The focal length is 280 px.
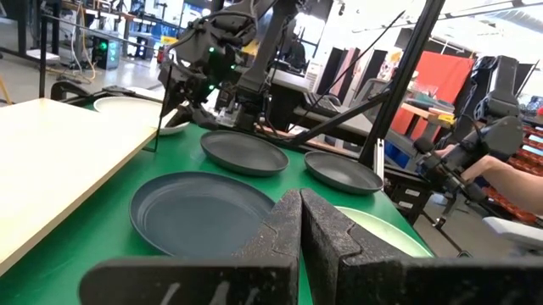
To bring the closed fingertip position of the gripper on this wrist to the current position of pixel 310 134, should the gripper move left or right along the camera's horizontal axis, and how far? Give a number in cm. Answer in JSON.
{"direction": "right", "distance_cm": 9.2}

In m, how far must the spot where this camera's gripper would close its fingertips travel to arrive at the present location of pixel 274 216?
0.033

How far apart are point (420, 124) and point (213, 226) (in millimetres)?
2876

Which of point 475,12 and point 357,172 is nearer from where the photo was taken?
point 357,172

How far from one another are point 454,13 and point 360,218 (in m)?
4.695

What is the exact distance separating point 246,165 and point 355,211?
0.737 feet

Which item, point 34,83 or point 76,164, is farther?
point 34,83

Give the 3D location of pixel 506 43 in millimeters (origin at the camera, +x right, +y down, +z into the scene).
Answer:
(3228, -1546, 3760)

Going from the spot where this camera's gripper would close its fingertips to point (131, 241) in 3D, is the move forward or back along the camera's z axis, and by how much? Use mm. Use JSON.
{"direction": "forward", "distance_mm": 179}

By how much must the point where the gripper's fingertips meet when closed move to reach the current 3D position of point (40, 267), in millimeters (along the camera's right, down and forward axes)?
(-209, 77, 122)

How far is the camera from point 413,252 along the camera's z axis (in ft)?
1.326

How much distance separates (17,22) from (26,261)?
173.10 inches

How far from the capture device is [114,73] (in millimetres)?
3873

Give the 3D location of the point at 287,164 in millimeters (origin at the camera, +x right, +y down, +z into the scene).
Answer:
(28, 20, 571)

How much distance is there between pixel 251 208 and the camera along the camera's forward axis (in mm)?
403

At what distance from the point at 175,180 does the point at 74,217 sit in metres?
0.127

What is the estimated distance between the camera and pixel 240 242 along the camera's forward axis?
13.06 inches

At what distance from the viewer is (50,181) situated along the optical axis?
0.899 feet

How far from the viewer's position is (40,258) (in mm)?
239

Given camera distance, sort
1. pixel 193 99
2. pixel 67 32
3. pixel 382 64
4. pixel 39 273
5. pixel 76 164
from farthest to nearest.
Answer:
pixel 382 64 → pixel 67 32 → pixel 193 99 → pixel 76 164 → pixel 39 273

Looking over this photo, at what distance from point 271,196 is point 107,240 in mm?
256

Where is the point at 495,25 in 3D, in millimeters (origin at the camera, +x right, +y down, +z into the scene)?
(3068, -1795, 3764)

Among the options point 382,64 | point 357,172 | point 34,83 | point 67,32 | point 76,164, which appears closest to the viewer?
point 76,164

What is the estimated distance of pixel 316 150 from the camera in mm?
782

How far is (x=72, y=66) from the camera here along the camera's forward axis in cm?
348.7

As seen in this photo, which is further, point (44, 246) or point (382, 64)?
point (382, 64)

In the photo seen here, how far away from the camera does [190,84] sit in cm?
51.4
